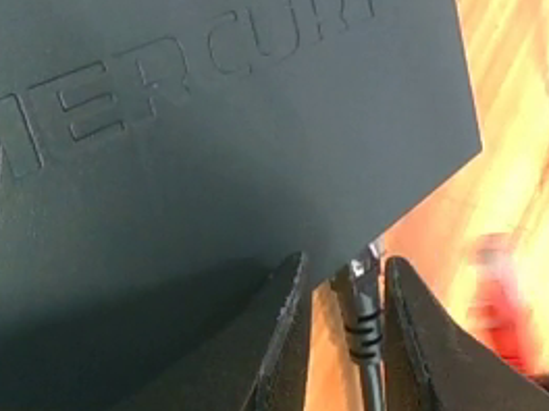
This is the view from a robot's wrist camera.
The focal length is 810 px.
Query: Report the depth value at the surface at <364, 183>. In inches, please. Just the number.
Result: 6.7
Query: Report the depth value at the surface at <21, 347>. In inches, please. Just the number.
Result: 4.5
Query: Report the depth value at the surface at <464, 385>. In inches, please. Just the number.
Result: 3.4
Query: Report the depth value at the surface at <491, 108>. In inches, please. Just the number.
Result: 10.3
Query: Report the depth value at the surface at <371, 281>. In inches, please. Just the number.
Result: 7.5
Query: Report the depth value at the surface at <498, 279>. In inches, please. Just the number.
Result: 10.6
